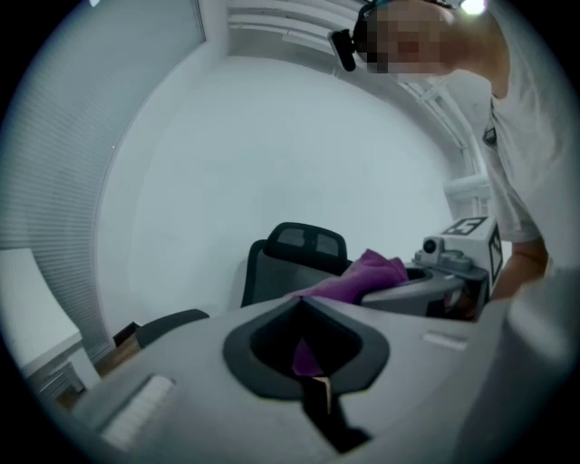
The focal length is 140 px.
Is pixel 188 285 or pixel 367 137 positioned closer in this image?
pixel 188 285

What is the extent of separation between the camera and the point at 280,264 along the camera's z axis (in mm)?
619

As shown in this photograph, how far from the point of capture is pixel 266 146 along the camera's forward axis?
75.2 cm

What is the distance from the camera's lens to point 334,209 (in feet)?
2.713

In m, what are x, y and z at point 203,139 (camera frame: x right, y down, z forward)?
(-0.579, -0.588, 0.681)

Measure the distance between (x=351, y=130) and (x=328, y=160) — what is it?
14.37 inches

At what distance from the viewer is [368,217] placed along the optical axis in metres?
0.874

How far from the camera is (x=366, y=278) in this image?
0.105m

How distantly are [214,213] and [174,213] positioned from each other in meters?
0.269

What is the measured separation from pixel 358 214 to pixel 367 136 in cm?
65.8

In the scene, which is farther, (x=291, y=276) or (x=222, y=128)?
(x=222, y=128)

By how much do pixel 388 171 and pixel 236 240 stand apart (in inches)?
47.58

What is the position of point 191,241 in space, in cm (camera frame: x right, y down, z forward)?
(-59.1, 6.1, 68.0)

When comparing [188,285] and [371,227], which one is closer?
[188,285]

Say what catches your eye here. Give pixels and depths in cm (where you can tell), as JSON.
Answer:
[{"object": "cloth", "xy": [363, 275]}, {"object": "armrest", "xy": [171, 322]}, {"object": "chair", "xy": [300, 258], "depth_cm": 60.5}]

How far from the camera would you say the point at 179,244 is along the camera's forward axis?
2.189ft

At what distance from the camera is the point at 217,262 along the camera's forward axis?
0.704 metres

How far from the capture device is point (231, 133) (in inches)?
28.02
